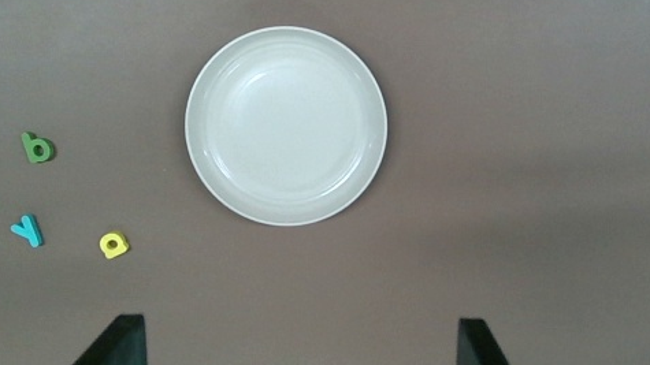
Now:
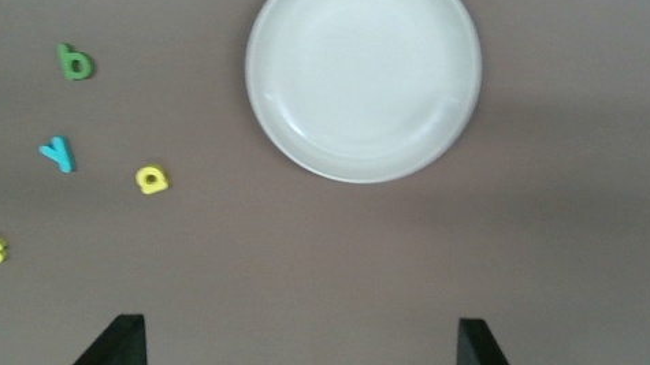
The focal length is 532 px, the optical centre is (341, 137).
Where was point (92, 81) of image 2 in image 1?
[53, 162]
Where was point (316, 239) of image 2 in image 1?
[268, 284]
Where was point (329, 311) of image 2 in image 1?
[288, 351]
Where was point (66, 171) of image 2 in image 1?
[35, 246]
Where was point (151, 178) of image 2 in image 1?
[112, 243]
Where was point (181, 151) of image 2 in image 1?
[137, 215]
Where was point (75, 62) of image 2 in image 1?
[38, 147]
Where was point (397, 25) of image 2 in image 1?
[312, 84]
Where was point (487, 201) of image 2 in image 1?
[417, 230]
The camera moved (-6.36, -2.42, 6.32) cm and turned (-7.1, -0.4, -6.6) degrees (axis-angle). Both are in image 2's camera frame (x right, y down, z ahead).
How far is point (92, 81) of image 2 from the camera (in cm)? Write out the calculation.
Match in image 1: (53, 162)
Lens distortion: small
With the camera's turn undone = (53, 162) rotated by (7.1, 0.4, 6.6) degrees = (59, 63)
Disparity in x = 59 - 92 = -33 px
Pixels from centre = 59 - 341 = -282 px
Depth = (focal length * move right - pixels from centre * move ahead) / disparity = (532 * (-6.36) - (-282) * 6.32) / (-33) = (-3383.52 - (-1782.24)) / (-33) = -1601.28 / (-33) = 48.5 cm
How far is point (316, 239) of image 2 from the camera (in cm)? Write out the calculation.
Match in image 1: (268, 284)
Lens distortion: small
With the camera's turn undone = (268, 284) rotated by (7.1, 0.4, 6.6) degrees = (261, 206)
Disparity in x = 261 - 316 = -55 px
Pixels from centre = 261 - 341 = -80 px
Depth = (focal length * move right - pixels from centre * move ahead) / disparity = (532 * (-6.36) - (-80) * 6.32) / (-55) = (-3383.52 - (-505.6)) / (-55) = -2877.92 / (-55) = 52.3 cm
